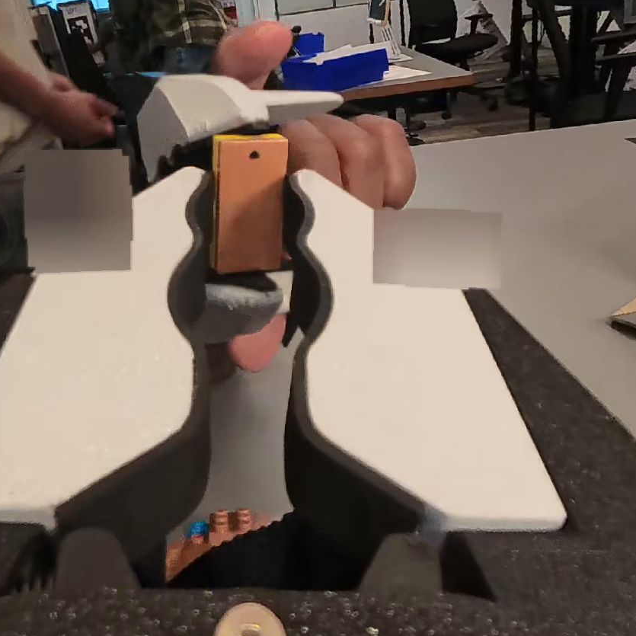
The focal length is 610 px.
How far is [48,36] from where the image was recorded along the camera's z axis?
2156mm

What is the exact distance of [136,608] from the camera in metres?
0.055

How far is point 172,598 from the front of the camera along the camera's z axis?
0.057 meters

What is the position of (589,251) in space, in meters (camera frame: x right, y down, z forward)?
(0.213, -0.060, 0.517)

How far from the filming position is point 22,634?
5.3 cm

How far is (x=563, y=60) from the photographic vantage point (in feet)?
7.971

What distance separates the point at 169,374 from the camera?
0.259 ft

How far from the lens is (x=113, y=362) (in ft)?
0.261

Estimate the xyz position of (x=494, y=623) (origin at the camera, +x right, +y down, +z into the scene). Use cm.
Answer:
(1.4, 2.5, 5.9)

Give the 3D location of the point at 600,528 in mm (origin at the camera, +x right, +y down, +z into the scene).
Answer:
(28, 20, 71)

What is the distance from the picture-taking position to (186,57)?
69.14 inches

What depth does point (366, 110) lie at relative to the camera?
1.950 m
